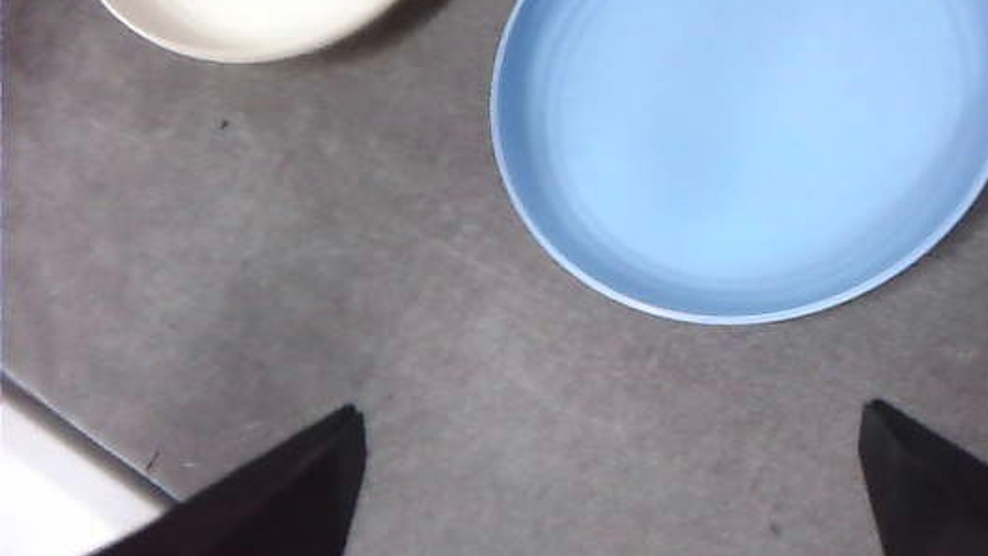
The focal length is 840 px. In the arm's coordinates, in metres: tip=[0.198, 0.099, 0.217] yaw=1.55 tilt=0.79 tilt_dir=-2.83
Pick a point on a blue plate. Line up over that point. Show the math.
Blue plate: at (757, 68)
Spot straight below the gripper: (780, 505)
Error right in the image ≈ 0.003 m
Error up in the image ≈ 0.168 m
Image right, in the arm's axes = (cos(yaw), sin(yaw)) = (cos(1.55), sin(1.55)) = (0.021, 1.000)
Image up, in the arm's axes = (-sin(yaw), cos(yaw)) = (-1.000, 0.021)
Move = error right × image right + error up × image up = 0.003 × (0.021, 1.000) + 0.168 × (-1.000, 0.021) = (-0.168, 0.007) m
Goal = tip + move = (0.198, 0.099) + (-0.168, 0.007) = (0.030, 0.106) m
Distance to move = √((-0.168)² + 0.007²) = 0.168 m
Lined up already (within 0.02 m)? 0.168 ≥ 0.02, so no
